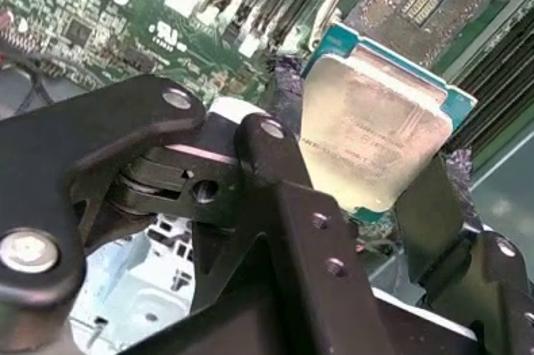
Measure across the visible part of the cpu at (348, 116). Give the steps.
Actual size ≈ 4.0 cm
Endpoints: (303, 89), (426, 163)
Size in pixels = √((426 - 303)² + (163 - 89)²) = 144 px
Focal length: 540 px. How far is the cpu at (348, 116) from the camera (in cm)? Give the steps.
Depth = focal length × actual size / size in pixels = 540 × 4.0 / 144 = 15.0 cm
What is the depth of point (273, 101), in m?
0.131
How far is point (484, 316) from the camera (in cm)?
9.7
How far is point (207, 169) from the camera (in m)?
0.103
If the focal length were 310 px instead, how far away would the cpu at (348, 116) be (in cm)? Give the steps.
Depth = focal length × actual size / size in pixels = 310 × 4.0 / 144 = 8.6 cm
